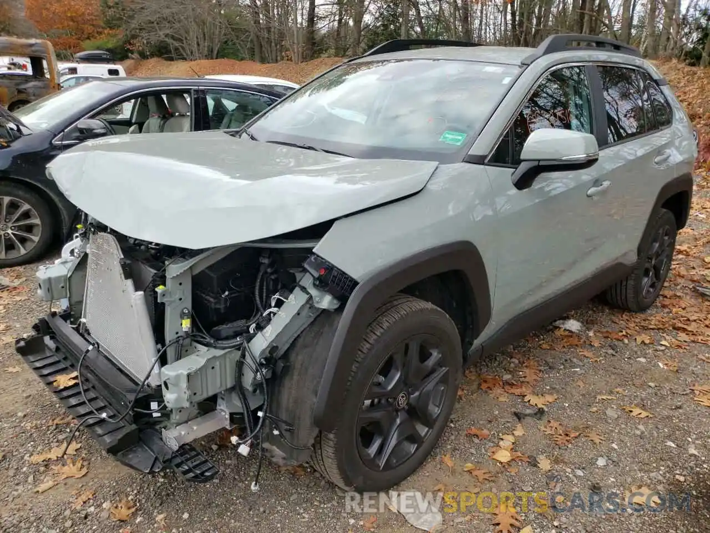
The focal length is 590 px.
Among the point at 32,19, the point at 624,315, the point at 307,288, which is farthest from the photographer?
the point at 32,19

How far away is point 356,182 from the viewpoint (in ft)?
7.77

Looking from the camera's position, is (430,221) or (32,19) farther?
(32,19)

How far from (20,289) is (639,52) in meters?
5.31

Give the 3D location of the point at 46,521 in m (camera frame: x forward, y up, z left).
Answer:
(2.48, -1.08, 1.31)

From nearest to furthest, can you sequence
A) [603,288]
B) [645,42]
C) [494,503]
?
[494,503] < [603,288] < [645,42]

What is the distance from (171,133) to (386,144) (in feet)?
4.65

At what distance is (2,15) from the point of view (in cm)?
2644

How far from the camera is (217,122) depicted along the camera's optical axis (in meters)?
6.13

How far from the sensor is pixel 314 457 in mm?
2412

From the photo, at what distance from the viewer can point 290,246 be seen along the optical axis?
7.36ft

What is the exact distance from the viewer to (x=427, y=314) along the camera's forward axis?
252cm

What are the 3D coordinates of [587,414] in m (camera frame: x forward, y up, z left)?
(3.41, -0.86, -1.35)

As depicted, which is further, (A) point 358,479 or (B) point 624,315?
(B) point 624,315

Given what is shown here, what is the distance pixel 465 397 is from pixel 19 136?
4.50 meters

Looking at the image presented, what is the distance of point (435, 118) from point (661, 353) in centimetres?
255

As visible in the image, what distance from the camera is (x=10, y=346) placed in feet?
12.9

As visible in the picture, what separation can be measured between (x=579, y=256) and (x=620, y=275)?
2.68 feet

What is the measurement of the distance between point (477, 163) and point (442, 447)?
145 cm

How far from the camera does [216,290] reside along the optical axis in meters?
2.41

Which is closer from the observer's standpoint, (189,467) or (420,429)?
(189,467)

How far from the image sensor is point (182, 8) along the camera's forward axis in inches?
1106

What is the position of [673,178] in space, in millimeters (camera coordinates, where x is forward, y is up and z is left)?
(4320, 649, -2348)
